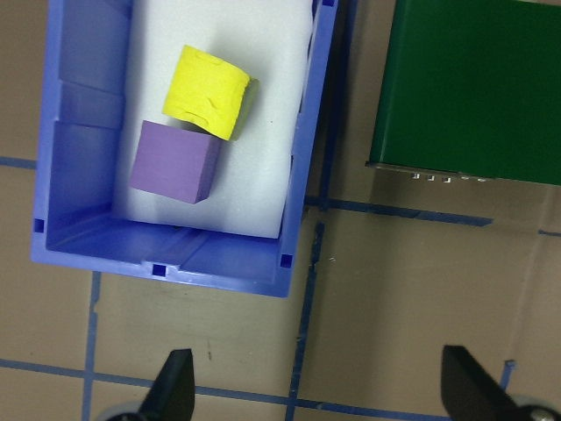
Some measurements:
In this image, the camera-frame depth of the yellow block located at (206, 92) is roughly 33.3 centimeters.
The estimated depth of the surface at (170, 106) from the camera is 33.7 centimeters.
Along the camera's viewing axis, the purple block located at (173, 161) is 34.9 centimeters out.
